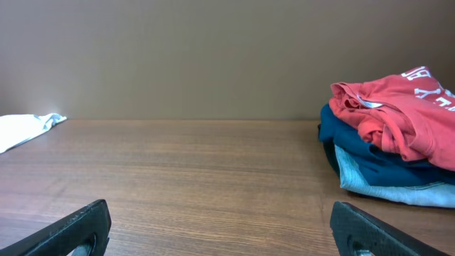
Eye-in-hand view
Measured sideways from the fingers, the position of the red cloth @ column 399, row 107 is 25.6 centimetres to the right.
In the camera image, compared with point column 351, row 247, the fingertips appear higher.
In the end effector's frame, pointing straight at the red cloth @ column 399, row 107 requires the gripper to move down.
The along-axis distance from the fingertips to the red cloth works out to 25.1 centimetres.
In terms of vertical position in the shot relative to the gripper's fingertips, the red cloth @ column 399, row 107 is further up.
